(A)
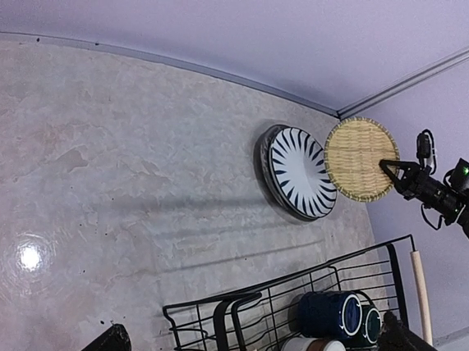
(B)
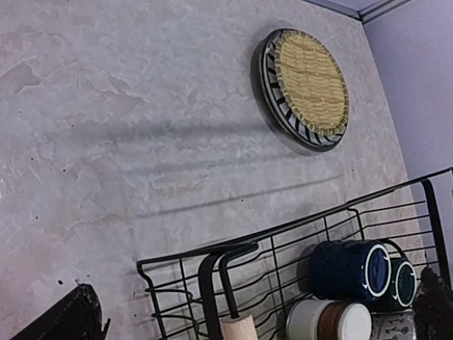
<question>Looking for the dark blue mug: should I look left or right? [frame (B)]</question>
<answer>Right</answer>
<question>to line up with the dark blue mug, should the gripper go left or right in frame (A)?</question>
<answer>Right</answer>
